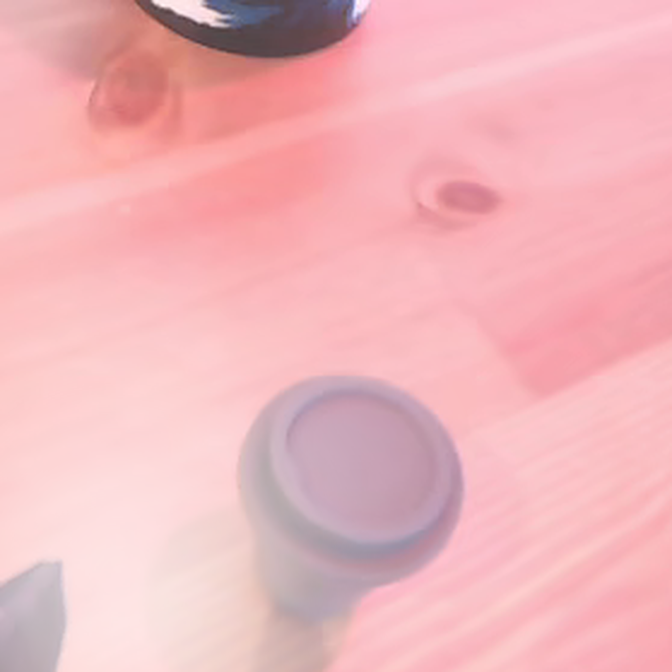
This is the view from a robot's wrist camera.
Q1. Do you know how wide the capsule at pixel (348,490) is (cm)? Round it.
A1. Approximately 3cm.

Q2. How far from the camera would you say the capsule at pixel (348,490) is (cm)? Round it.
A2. Approximately 16cm.

